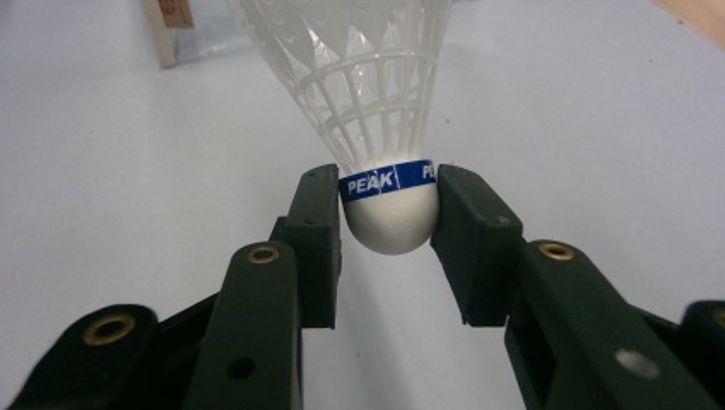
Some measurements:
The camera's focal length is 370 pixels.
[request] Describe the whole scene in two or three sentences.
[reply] A dark two-jawed gripper holds a white shuttlecock by its rounded base, which has a blue band with white lettering. Behind it is a plain, pale surface. Part of an object with a light-coloured edge and a brown patch shows at the top left.
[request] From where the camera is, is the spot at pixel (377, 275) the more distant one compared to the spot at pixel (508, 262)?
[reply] Yes
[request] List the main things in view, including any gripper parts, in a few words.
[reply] Shuttlecock, dark gripper jaws, pale-edged object at the top
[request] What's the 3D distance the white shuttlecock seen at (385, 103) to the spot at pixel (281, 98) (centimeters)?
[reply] 17.9 centimeters
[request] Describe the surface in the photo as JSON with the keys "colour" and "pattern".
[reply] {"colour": "white", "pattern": "plain"}
